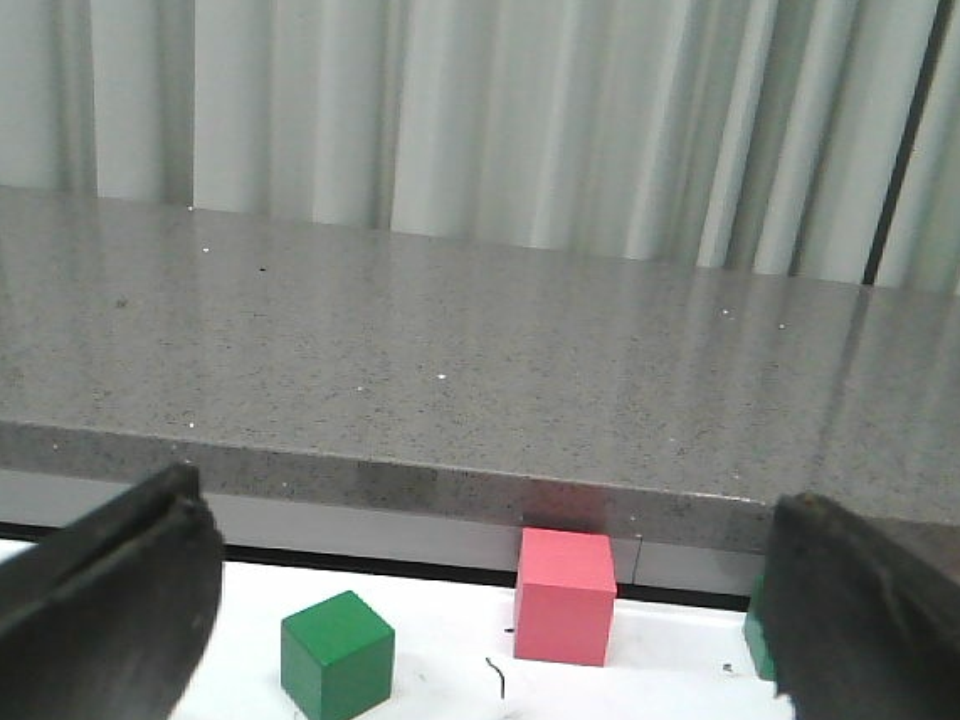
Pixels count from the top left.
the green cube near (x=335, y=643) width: 74 millimetres.
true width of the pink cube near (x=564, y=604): 60 millimetres.
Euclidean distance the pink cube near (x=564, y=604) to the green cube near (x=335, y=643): 143 millimetres.
